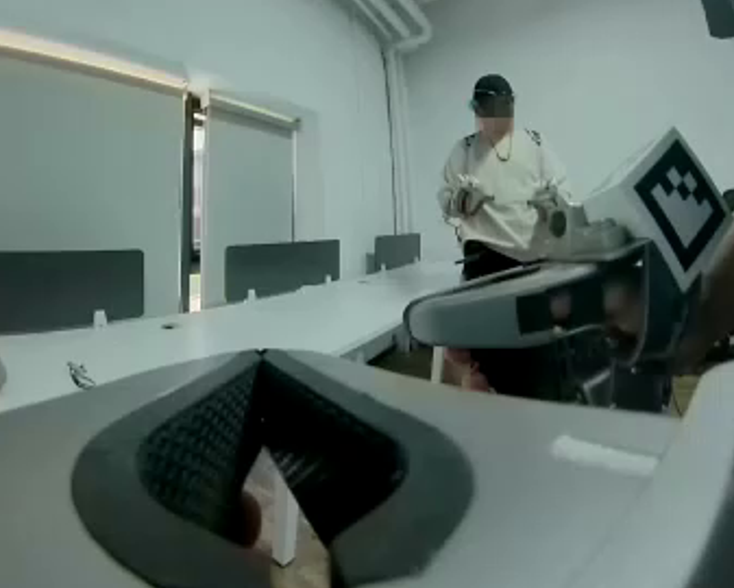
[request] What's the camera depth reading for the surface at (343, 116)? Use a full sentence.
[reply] The surface at (343, 116) has a depth from the camera of 1.94 m.
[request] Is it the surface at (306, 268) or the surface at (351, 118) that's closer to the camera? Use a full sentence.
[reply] Of the surface at (351, 118) and the surface at (306, 268), the one nearer the lens is the surface at (306, 268).
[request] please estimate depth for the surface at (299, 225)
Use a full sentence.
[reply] The surface at (299, 225) is at a depth of 1.84 m.
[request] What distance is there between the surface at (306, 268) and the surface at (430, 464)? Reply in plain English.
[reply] Straight-line distance, the surface at (306, 268) to the surface at (430, 464): 1.57 m.
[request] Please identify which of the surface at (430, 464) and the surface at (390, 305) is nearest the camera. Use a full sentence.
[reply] Measured from the camera, the closer of the surface at (430, 464) and the surface at (390, 305) is the surface at (430, 464).
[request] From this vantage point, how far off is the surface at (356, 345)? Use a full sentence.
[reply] The camera sees the surface at (356, 345) at a depth of 0.95 m.
